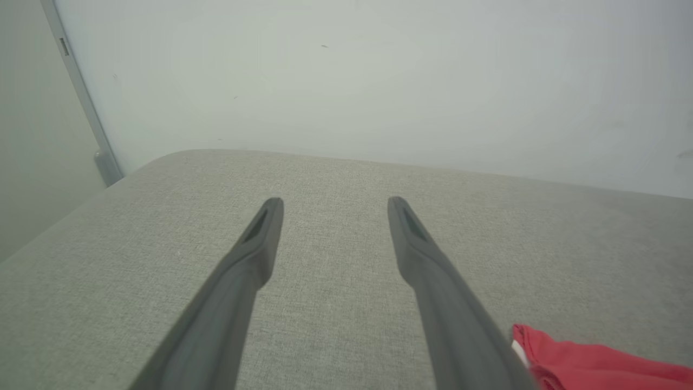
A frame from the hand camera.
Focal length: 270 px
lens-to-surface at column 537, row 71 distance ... 527 mm
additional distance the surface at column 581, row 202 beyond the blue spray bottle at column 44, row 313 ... not in this picture
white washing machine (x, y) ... not visible
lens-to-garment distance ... 178 mm
